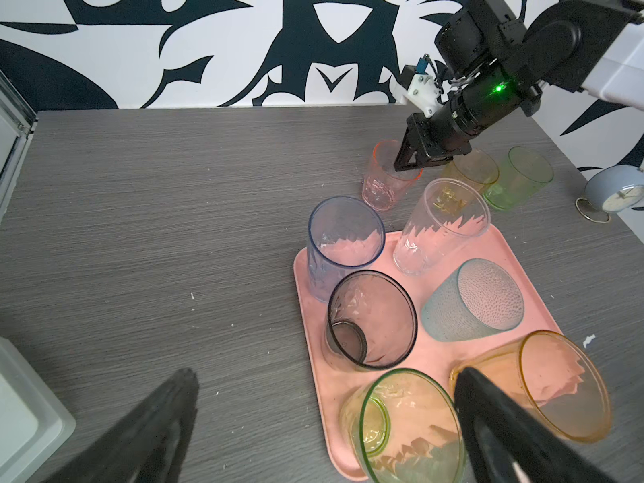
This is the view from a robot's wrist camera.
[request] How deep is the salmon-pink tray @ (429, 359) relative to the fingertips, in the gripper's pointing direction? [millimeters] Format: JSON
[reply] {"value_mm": 193}
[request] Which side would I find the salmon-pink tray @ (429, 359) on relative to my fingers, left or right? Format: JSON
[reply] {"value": "right"}
